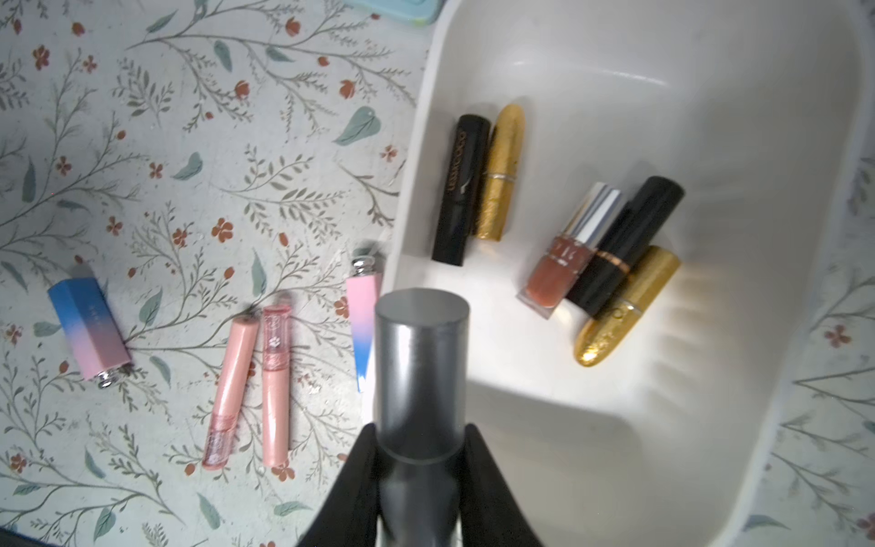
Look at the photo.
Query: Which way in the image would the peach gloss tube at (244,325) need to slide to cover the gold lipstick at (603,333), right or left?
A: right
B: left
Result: A
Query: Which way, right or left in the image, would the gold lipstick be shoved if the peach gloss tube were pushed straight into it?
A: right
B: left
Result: A
